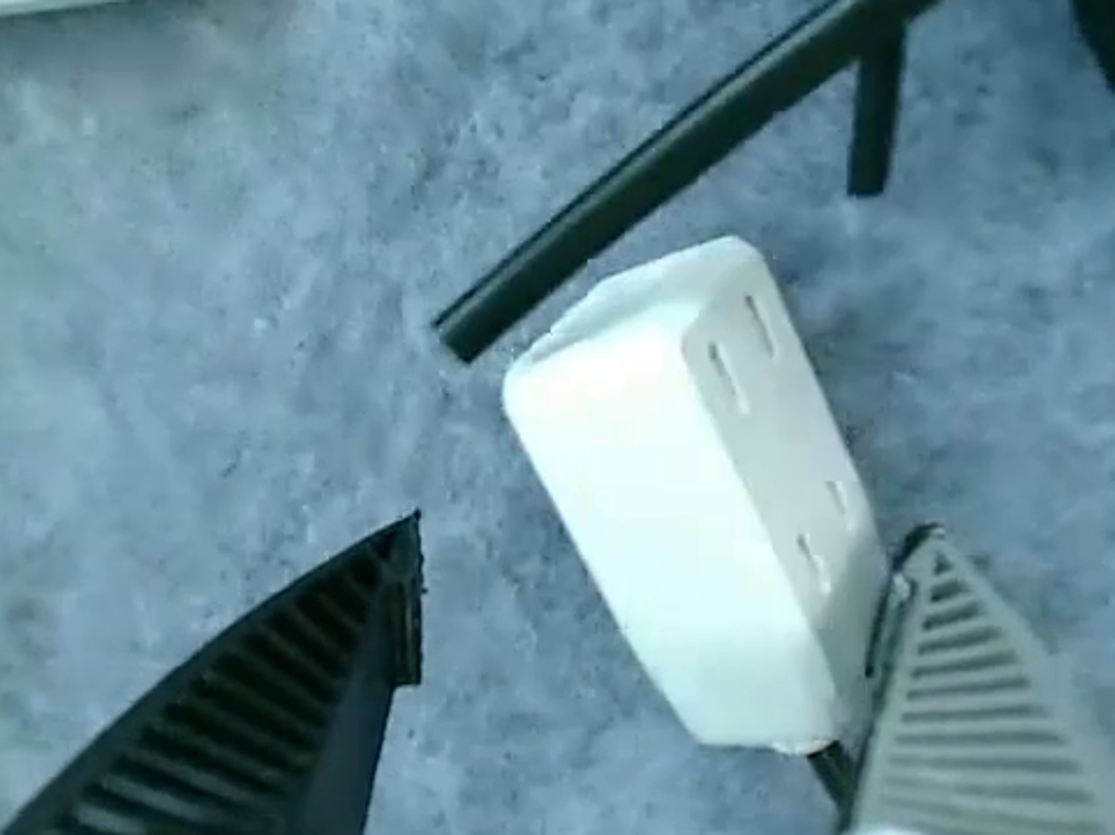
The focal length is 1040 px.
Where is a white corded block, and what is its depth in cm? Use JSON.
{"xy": [669, 412], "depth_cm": 10.0}
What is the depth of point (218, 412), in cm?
14.0
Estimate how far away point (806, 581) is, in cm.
10.6
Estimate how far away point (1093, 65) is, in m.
0.112
